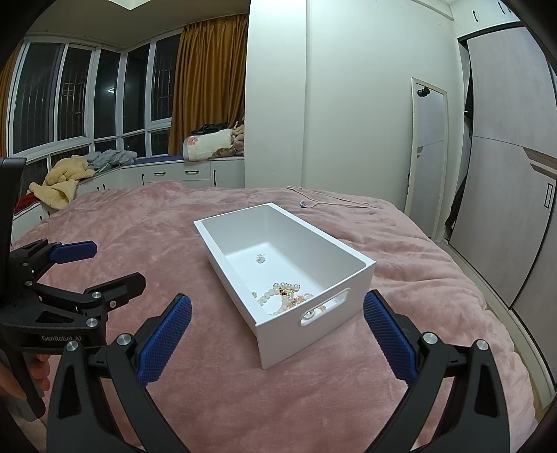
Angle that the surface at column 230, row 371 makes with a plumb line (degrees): 90
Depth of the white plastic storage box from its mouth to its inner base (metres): 0.10
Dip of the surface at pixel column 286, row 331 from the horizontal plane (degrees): 88
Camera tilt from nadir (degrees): 65
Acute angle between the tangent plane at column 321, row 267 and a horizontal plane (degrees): 86
